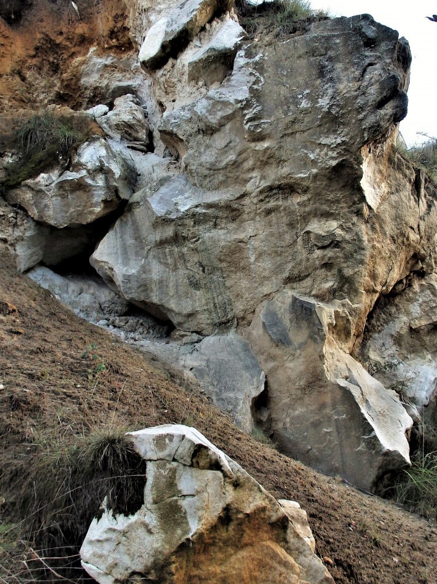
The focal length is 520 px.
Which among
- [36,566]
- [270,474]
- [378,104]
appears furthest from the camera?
[378,104]

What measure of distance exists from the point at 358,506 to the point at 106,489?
1746 millimetres

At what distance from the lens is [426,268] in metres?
5.49

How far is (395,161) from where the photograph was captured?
4919mm

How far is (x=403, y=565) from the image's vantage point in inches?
111

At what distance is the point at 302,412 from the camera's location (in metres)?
4.23

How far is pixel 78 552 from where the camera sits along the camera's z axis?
2293 millimetres

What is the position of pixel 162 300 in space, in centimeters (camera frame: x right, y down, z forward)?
(-51, 8, 472)

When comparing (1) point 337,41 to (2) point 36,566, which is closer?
(2) point 36,566

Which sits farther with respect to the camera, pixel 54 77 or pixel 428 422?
pixel 54 77

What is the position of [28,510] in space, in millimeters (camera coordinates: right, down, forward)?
(-856, 977, 2412)

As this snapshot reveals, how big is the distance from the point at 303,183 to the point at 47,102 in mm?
3519

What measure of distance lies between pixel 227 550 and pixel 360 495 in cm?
176

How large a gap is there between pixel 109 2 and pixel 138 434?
229 inches

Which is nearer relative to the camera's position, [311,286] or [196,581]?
[196,581]

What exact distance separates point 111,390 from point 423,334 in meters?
3.41

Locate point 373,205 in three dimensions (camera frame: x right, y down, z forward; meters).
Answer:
(1.38, -0.77, 4.58)

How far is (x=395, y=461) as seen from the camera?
4.01 metres

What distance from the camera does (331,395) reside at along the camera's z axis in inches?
164

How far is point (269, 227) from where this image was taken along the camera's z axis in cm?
457

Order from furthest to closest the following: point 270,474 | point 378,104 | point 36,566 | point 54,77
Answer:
point 54,77, point 378,104, point 270,474, point 36,566

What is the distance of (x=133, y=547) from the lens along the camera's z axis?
2190 millimetres

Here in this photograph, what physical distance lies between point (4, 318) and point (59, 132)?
6.64 feet
